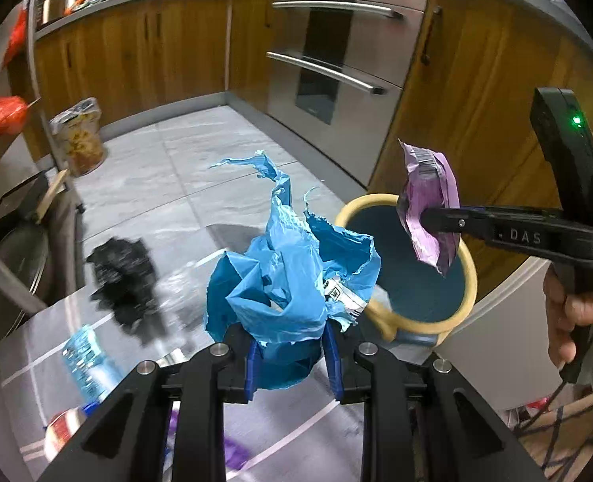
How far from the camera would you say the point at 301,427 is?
0.667 feet

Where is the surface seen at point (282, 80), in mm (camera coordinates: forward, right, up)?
(781, -50, 612)

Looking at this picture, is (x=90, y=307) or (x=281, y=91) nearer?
(x=90, y=307)

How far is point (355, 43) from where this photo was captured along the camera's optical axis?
467 millimetres

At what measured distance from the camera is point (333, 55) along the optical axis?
54.6 centimetres

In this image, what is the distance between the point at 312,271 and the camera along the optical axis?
0.341ft

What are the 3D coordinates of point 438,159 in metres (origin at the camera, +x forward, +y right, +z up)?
(0.157, 0.109, 0.062)

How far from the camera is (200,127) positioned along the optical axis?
1064 mm

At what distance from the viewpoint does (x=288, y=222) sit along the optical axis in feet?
0.447

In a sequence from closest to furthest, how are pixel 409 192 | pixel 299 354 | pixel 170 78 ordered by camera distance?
pixel 299 354, pixel 409 192, pixel 170 78

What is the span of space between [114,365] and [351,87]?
2.528ft

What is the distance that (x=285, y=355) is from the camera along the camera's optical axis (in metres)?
0.098

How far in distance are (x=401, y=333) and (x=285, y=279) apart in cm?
22.6

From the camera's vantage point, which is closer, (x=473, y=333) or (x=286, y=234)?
(x=286, y=234)

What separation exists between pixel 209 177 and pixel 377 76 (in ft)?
2.093

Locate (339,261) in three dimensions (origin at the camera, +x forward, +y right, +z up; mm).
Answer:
(144, 25, -12)

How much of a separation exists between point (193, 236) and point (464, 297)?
0.432 meters

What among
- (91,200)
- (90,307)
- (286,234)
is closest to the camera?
(286,234)

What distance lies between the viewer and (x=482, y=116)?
32.2 cm

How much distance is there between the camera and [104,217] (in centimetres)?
63.3

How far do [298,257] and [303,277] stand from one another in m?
0.012

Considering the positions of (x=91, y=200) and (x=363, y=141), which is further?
(x=91, y=200)

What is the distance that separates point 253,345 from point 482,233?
148 millimetres
